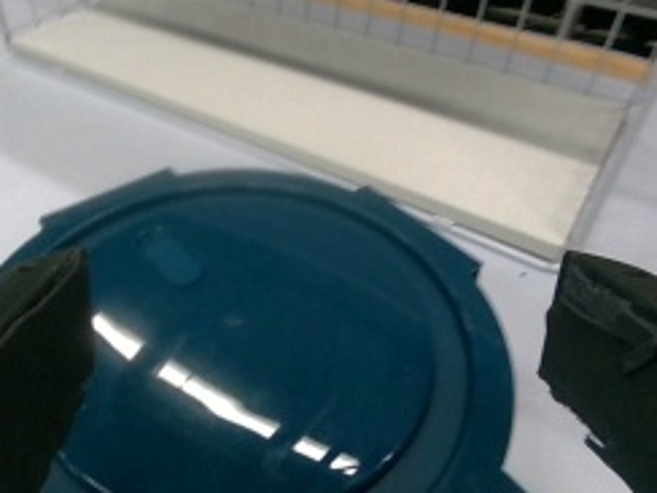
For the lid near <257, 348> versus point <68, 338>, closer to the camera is point <68, 338>.
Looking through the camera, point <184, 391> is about one hundred forty-one millimetres away.
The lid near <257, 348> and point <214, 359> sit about twelve millimetres from each other.
